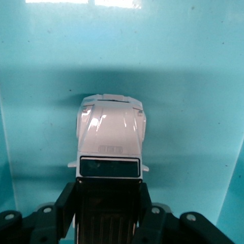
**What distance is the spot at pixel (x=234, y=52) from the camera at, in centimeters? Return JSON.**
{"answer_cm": 15.7}

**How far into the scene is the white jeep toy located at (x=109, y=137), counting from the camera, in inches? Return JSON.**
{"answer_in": 5.3}

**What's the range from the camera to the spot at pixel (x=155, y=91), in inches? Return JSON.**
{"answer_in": 6.4}

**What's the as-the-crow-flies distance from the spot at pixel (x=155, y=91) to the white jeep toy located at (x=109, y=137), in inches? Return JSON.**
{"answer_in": 2.3}

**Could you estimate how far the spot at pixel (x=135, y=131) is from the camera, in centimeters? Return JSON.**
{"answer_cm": 13.5}

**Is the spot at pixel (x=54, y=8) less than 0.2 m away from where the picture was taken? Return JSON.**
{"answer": true}

